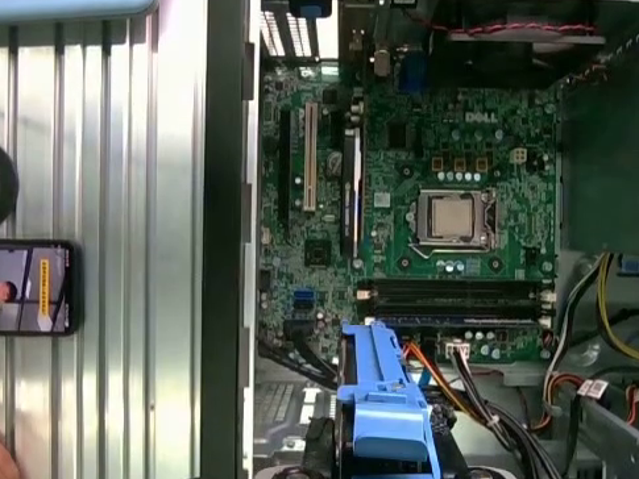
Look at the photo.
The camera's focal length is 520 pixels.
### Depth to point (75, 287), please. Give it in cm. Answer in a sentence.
The range from the camera to point (75, 287) is 44.3 cm.

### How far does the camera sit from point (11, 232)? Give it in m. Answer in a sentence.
Point (11, 232) has a depth from the camera of 0.455 m.

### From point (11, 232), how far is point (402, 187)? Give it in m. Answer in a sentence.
Going straight from point (11, 232) to point (402, 187) covers 0.334 m.

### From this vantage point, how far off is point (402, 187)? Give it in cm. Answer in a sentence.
The distance between the lens and point (402, 187) is 42.4 cm.

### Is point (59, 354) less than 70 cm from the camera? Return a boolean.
true

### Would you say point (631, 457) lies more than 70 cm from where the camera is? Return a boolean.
false

